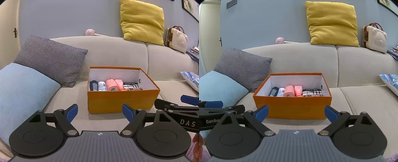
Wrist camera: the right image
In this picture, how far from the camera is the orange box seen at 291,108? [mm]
336
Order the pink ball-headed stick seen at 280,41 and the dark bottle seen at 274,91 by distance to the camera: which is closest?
dark bottle
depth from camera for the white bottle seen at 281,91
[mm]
507
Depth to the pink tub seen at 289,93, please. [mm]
458
